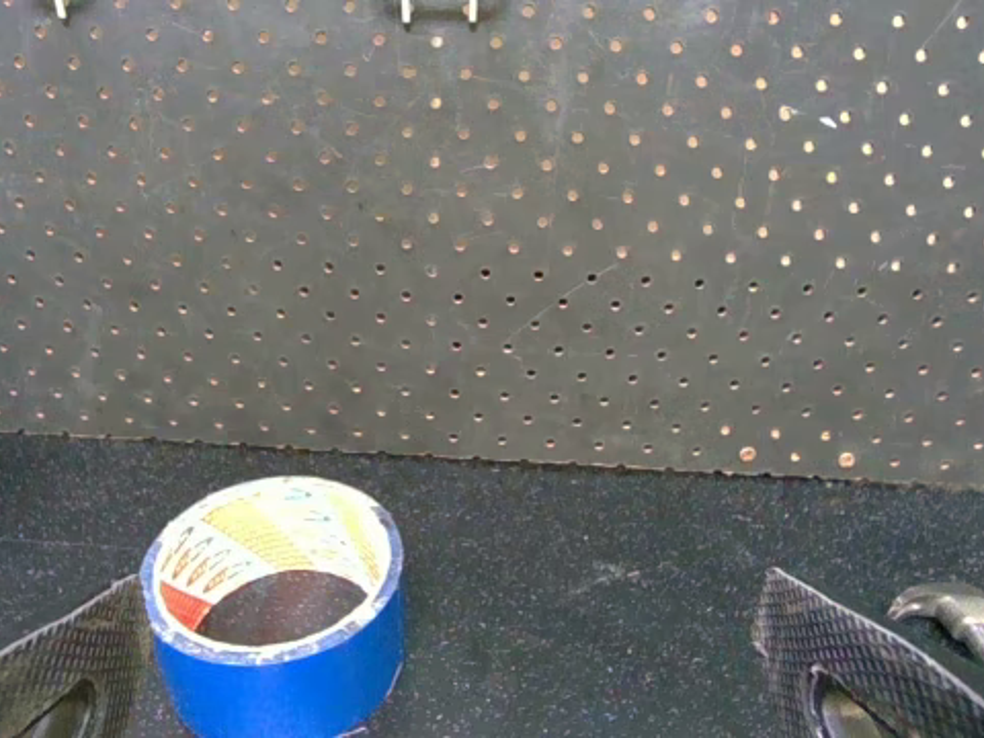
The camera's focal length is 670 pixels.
<question>In this picture, how far from the camera is the hammer at column 970, row 611? (in centimetres) Tell me briefly.</question>
<answer>About 26.7 cm.</answer>
<question>How much more forward travel do the fingers need to be level with the tape roll? (in centimetres) Tell me briefly.</question>
<answer>Something like 7.2 cm.</answer>
<question>Sideways adjustment for the hammer at column 970, row 611? (in centimetres) Tell me briefly.</question>
<answer>Close to 20.5 cm to the right.</answer>
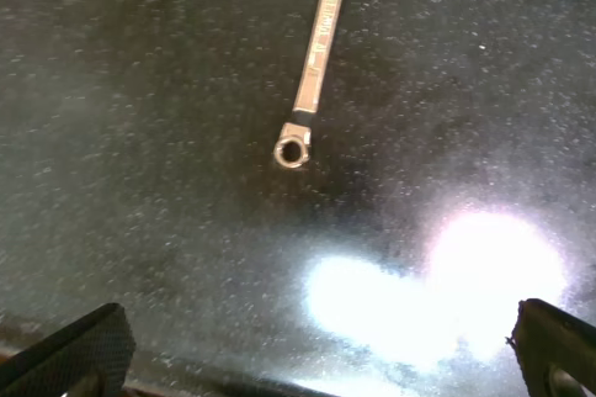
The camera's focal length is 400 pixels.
<question>In this picture, how far from the camera is the wrench? (in centimetres) Tell me briefly.</question>
<answer>About 23.8 cm.</answer>
<question>Sideways adjustment for the wrench? (in centimetres) Tell me briefly.</question>
<answer>Close to 2.2 cm to the left.</answer>
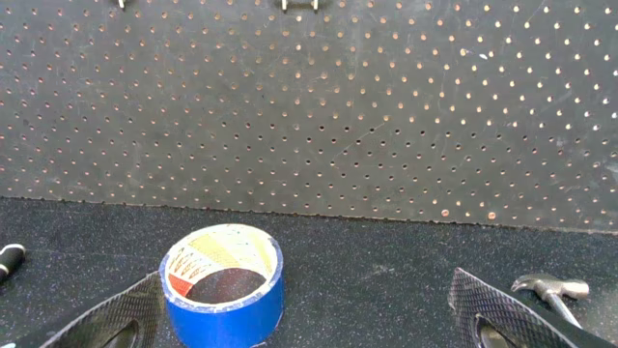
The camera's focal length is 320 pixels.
<question>In this picture, how far from the camera is the tape roll? (in centimetres) Tell me briefly.</question>
<answer>About 21.1 cm.</answer>
<question>Sideways adjustment for the tape roll? (in centimetres) Tell me briefly.</question>
<answer>Close to 5.0 cm to the left.</answer>
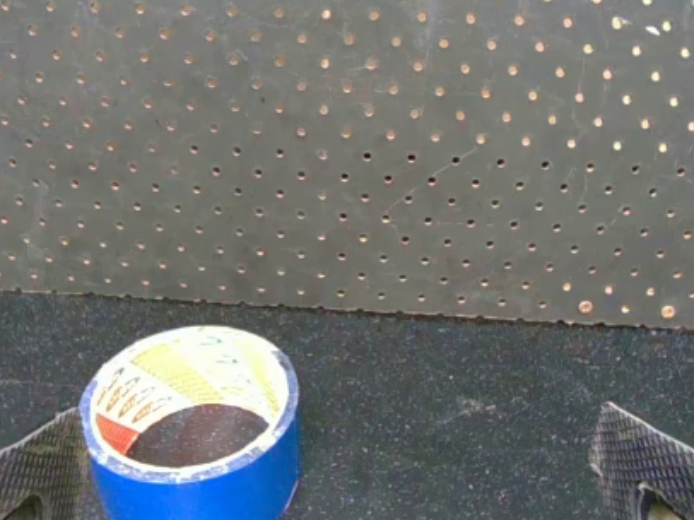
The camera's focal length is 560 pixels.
<question>In this picture, how far from the camera is the blue tape roll? (in centimetres) Tell me briefly.</question>
<answer>About 21.1 cm.</answer>
<question>Sideways adjustment for the blue tape roll? (in centimetres) Tell me briefly.</question>
<answer>Close to 4.9 cm to the left.</answer>
